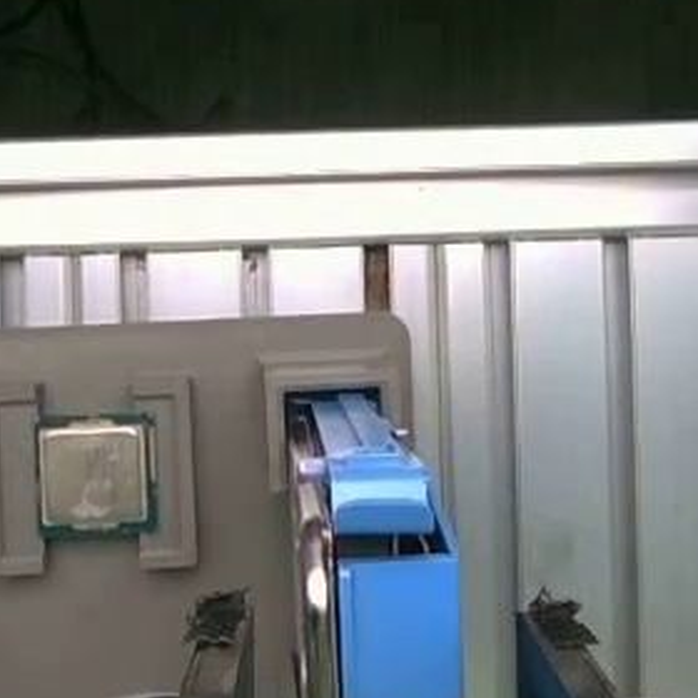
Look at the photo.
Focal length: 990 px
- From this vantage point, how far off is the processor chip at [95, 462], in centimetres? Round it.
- Depth: 30 cm.
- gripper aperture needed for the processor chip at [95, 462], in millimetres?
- Roughly 33 mm.
